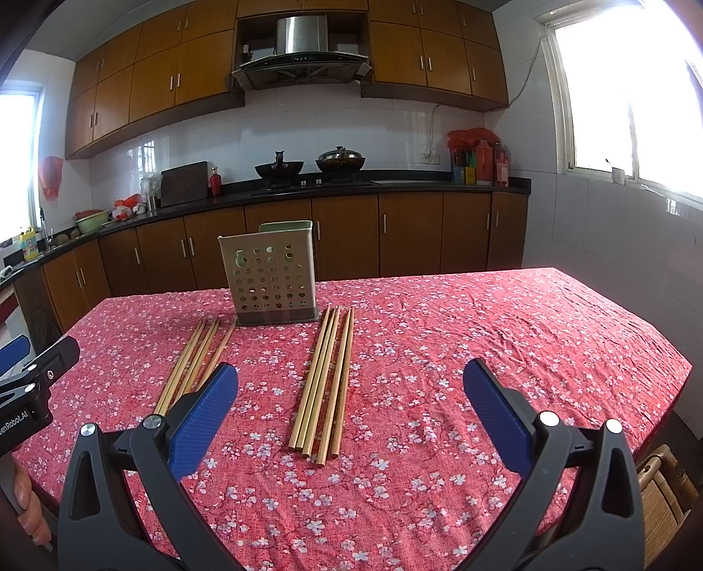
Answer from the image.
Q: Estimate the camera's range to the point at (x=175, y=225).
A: ~1.32 m
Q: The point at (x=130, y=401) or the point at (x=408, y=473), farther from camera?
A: the point at (x=130, y=401)
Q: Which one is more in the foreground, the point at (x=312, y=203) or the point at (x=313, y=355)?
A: the point at (x=313, y=355)
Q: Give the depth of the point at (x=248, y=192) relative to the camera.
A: ~1.67 m
